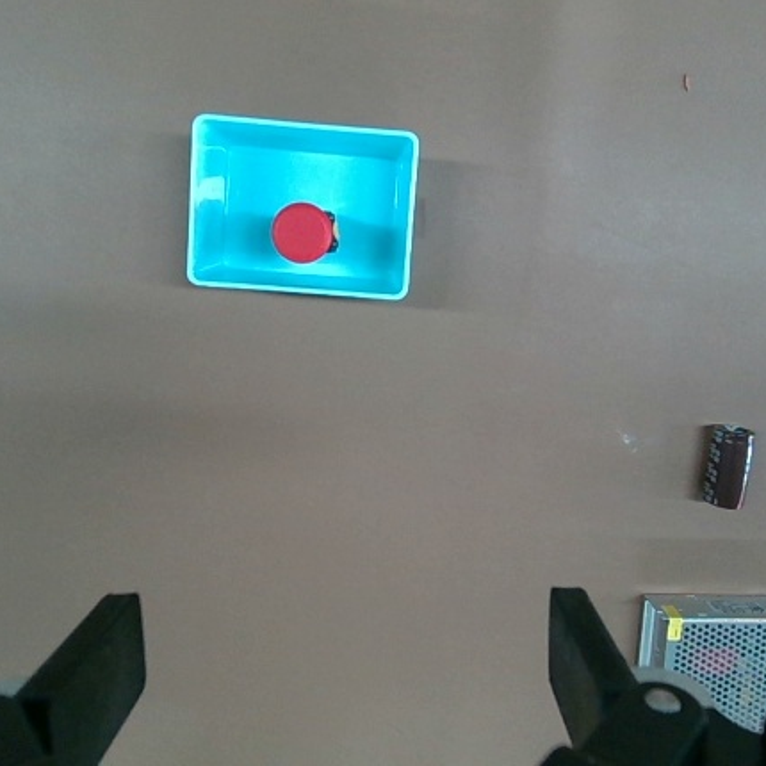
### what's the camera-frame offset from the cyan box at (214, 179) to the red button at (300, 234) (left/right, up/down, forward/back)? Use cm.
right: 6.6, then down: 4.6, then back: 4.4

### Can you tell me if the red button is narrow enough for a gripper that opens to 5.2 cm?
yes

